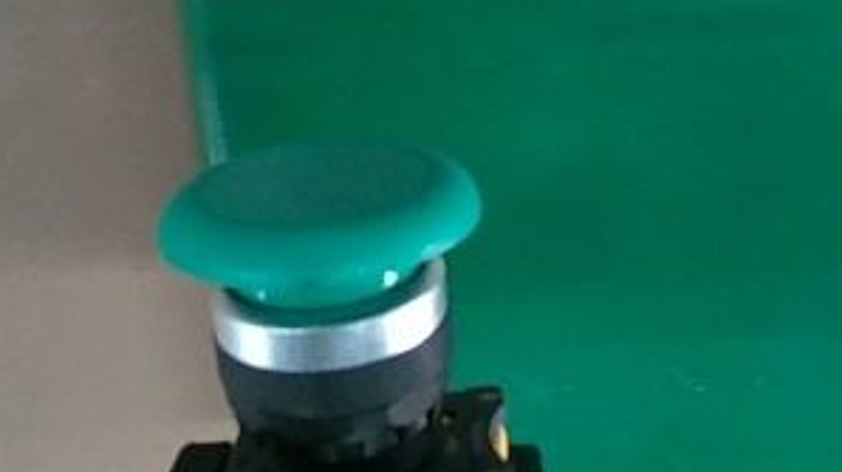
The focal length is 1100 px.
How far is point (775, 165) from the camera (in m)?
0.234
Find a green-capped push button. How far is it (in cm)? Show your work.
Location: (298, 227)
Opposite edges: (159, 237), (477, 213)
Apparent size = √((477 − 159)² + (237 − 213)²) = 319 px
True size ≈ 3.8 cm
Depth = focal length × true size ÷ apparent size = 1100 × 3.8 ÷ 319 = 13.1 cm
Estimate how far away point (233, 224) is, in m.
0.128
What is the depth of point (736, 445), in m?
0.265
